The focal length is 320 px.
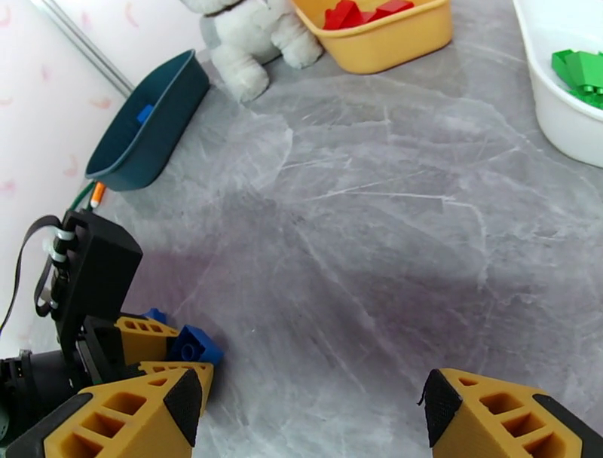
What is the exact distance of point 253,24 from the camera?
0.984 feet

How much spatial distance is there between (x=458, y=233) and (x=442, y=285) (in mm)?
36

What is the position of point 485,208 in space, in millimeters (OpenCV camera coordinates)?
(119, -15, 189)

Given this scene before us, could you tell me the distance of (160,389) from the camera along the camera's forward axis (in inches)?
2.85

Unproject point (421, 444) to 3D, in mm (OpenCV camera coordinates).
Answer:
(65, 122, 140)

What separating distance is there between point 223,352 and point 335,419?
0.097 metres

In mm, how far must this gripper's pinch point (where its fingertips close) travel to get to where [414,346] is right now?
103

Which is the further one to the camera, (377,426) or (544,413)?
(377,426)

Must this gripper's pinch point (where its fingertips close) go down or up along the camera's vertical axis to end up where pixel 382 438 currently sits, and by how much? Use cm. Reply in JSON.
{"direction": "down", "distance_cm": 7.3}

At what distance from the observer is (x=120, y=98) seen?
2.280 feet

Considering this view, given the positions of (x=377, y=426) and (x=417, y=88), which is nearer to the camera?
(x=377, y=426)

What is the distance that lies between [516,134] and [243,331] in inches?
10.29

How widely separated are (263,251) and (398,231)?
4.17 inches

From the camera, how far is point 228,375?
0.699 ft

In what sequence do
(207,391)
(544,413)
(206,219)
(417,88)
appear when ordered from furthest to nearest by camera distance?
(206,219) → (417,88) → (207,391) → (544,413)

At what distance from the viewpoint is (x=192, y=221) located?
0.307 meters

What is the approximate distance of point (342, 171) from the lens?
254mm

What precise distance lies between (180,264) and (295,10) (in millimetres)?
316

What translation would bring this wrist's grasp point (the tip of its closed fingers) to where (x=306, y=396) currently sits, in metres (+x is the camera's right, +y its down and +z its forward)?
(-0.004, 0.057, 0.094)

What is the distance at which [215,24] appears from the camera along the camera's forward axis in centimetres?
29.7

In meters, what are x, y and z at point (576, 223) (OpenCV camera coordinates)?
(0.180, -0.005, 0.152)

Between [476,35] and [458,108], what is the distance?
0.445ft

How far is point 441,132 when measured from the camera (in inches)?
9.07

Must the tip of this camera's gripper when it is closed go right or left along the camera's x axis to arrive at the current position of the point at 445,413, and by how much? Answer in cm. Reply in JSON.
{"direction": "right", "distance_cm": 3.8}

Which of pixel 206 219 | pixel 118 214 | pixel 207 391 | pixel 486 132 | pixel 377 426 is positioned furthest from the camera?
pixel 118 214

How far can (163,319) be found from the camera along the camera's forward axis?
0.261 metres

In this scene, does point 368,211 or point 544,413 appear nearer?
point 544,413
